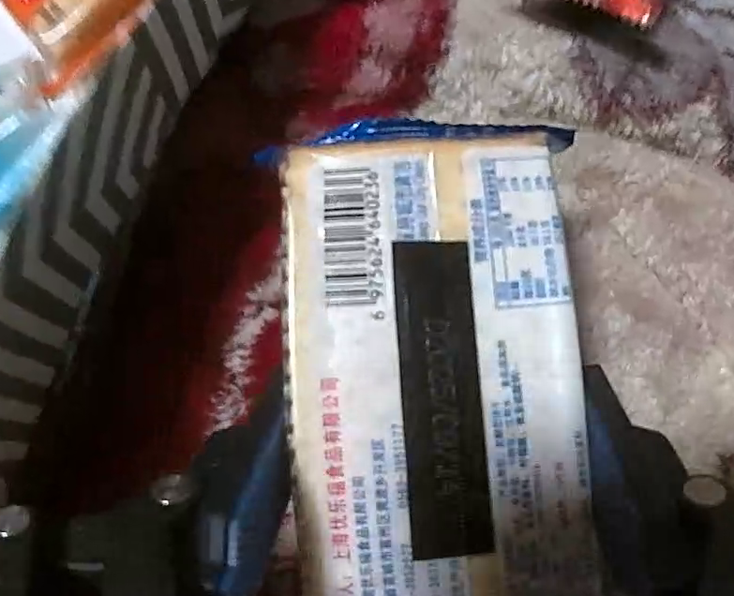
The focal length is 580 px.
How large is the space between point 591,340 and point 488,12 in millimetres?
103

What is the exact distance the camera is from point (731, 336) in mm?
136

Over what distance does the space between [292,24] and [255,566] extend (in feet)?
0.51

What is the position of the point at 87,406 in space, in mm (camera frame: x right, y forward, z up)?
(-77, 144, -31)

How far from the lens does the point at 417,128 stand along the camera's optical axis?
0.12m

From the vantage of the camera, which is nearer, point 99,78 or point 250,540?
point 250,540

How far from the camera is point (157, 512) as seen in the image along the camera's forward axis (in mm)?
79

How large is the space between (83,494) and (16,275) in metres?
0.07

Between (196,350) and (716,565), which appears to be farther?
(196,350)

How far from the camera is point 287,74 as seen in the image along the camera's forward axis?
0.540 feet

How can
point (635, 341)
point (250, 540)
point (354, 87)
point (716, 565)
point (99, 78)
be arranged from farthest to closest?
point (354, 87), point (635, 341), point (99, 78), point (250, 540), point (716, 565)

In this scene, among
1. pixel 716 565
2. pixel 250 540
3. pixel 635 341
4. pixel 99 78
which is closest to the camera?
pixel 716 565

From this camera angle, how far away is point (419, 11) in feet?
0.53

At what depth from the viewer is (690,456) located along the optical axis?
0.13 meters

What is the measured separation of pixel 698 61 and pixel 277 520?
17.0 cm

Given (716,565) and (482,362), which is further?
(482,362)

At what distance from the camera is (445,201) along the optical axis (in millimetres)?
110

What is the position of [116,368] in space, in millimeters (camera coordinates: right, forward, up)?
(-69, 148, -21)

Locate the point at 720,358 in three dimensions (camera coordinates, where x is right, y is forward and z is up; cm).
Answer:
(9.4, 13.5, -1.9)

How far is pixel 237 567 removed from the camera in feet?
0.25

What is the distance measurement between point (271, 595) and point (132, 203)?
10.3 cm

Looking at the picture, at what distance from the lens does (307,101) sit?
162 mm
